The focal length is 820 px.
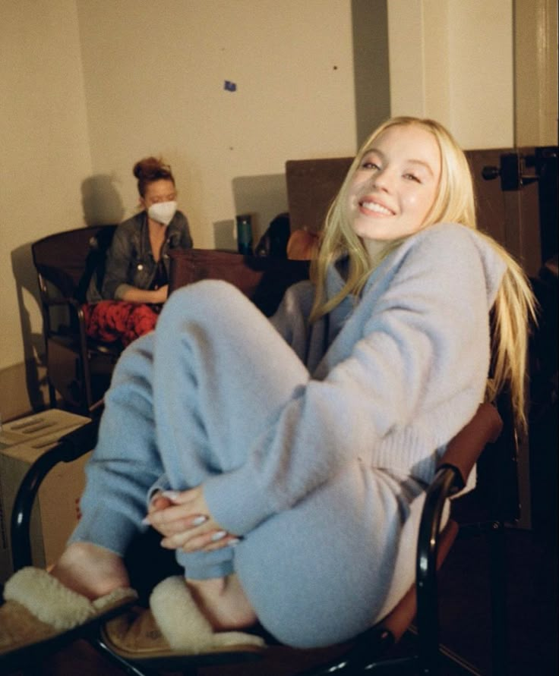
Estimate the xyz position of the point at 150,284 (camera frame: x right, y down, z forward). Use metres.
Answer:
(-0.56, -0.23, 3.53)

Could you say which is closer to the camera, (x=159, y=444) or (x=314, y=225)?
(x=159, y=444)

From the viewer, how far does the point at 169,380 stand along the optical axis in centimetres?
106

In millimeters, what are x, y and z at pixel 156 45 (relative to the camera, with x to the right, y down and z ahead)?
(-577, -1367, 3852)

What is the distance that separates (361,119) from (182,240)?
0.92 metres

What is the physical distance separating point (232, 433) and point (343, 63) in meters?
2.68

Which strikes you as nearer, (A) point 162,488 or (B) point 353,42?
(A) point 162,488

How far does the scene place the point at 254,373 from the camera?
102 centimetres

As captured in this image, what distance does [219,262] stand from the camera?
159 centimetres

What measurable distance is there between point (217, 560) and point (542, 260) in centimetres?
166

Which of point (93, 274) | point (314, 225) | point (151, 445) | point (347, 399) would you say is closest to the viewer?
point (347, 399)

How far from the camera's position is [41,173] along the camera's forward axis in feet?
12.8

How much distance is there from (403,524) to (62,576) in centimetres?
47

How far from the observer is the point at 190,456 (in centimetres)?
105

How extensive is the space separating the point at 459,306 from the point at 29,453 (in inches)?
45.9

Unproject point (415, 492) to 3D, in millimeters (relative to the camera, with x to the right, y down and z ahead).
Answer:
(185, 210, 1121)

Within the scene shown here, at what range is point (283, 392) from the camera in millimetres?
1020

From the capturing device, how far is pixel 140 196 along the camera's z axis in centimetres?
360

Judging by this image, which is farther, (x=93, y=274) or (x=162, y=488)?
(x=93, y=274)

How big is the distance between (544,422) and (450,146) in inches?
39.5

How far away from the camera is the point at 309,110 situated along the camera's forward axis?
3510 mm

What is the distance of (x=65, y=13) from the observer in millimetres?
3975

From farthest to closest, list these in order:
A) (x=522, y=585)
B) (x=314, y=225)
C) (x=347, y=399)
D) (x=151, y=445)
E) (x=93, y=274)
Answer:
(x=93, y=274), (x=314, y=225), (x=522, y=585), (x=151, y=445), (x=347, y=399)
